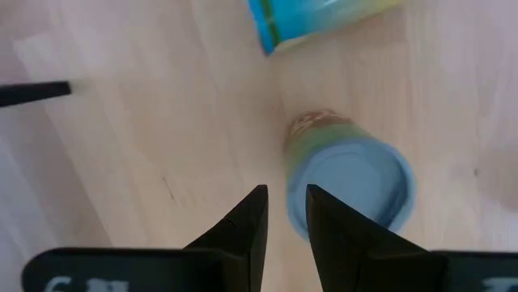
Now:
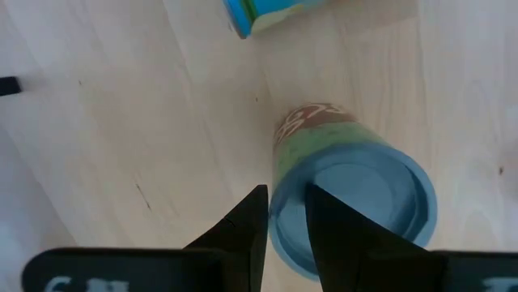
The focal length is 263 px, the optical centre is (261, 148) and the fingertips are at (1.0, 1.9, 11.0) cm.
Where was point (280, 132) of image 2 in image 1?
[290, 131]
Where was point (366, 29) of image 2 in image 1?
[364, 51]
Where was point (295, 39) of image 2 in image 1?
[307, 58]
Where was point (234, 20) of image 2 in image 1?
[262, 44]
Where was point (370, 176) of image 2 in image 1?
[363, 166]
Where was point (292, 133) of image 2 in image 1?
[301, 132]
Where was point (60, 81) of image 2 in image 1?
[103, 86]
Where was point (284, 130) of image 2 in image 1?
[294, 130]
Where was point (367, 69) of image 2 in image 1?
[364, 82]
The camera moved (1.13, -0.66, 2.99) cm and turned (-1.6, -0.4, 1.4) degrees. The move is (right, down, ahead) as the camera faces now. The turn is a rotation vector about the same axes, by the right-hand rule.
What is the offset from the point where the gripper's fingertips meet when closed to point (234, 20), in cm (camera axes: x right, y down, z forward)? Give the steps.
Same point in image 1: (262, 44)
Lens distortion: small
Without the rotation = (262, 44) rotated by (1.6, 0.4, -1.4) degrees = (261, 35)
Disparity in x = 261 - 234 = 27 px
Pixels from centre = 261 - 261 = 0 px
Depth = (focal length · move right - pixels from centre · move ahead) / disparity = (263 · 1.13 - 0 · 2.99) / 27 = (297.19 - 0) / 27 = 297.19 / 27 = 11.0 cm
Right of the camera = (x - centre x) · depth / focal length = (234 - 261) · 11.0 / 263 = -1.1 cm
Down from the camera = (y - centre y) · depth / focal length = (20 - 148) · 11.0 / 263 = -5.4 cm
Offset = (right, down, depth) - fingertips = (-1.1, -5.4, 11.0) - (1.0, 1.9, 11.0) = (-2.1, -7.3, 0.0) cm
Would closing now pinch that exact spot? no
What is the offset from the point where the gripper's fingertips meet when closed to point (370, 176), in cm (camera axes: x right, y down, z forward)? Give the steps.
Same point in image 1: (363, 166)
Lens distortion: small
Without the rotation = (363, 166) rotated by (1.6, 0.4, -1.4) degrees = (365, 156)
Disparity in y = 156 - 176 = -20 px
Pixels from centre = 156 - 148 = 8 px
Depth = (focal length · move down - pixels from centre · move ahead) / disparity = (263 · (-0.66) - 8 · 2.99) / (-20) = (-173.58 - 23.92) / (-20) = -197.5 / (-20) = 9.9 cm
Right of the camera = (x - centre x) · depth / focal length = (370 - 261) · 9.9 / 263 = 4.1 cm
Down from the camera = (y - centre y) · depth / focal length = (176 - 148) · 9.9 / 263 = 1.1 cm
Offset = (right, down, depth) - fingertips = (4.1, 1.1, 9.9) - (1.0, 1.9, 11.0) = (3.1, -0.8, -1.1) cm
Would closing now pinch that exact spot? maybe
